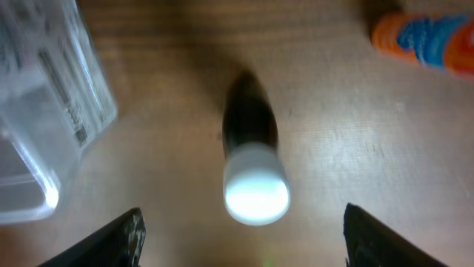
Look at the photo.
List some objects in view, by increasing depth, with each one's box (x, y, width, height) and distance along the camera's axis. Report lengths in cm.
- black bottle with white cap: [222, 72, 68, 153]; 10.0 cm
- orange and blue bottle: [372, 13, 102, 65]; 11.5 cm
- clear plastic container: [0, 0, 117, 224]; 12.9 cm

